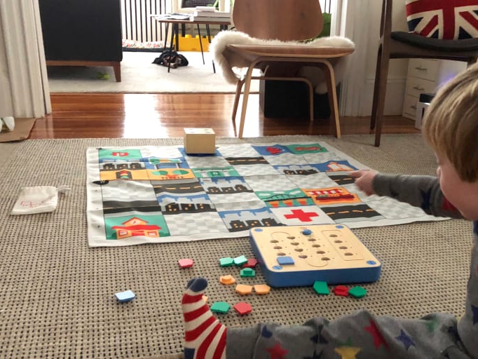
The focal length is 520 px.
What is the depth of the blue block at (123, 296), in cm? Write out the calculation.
Edges: (116, 298), (135, 294)
True size ≈ 3.7 cm
Size in the image = √((135 − 116)² + (298 − 294)²) = 19 px
Depth = focal length × true size / size in the image = 520 × 3.7 / 19 = 101.3 cm
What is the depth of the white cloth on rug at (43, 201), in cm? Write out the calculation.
Edges: (10, 214), (70, 188)
True size ≈ 17.9 cm
Size in the image = √((70 − 10)² + (214 − 188)²) = 65 px
Depth = focal length × true size / size in the image = 520 × 17.9 / 65 = 143.2 cm
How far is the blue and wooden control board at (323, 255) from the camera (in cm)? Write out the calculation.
Edges: (255, 257), (372, 253)
True size ≈ 25.2 cm
Size in the image = √((372 − 255)² + (257 − 253)²) = 117 px
Depth = focal length × true size / size in the image = 520 × 25.2 / 117 = 112.0 cm
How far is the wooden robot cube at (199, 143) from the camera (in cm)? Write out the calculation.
Edges: (183, 141), (215, 141)
True size ≈ 12.1 cm
Size in the image = 215 − 183 = 32 px
Depth = focal length × true size / size in the image = 520 × 12.1 / 32 = 196.6 cm
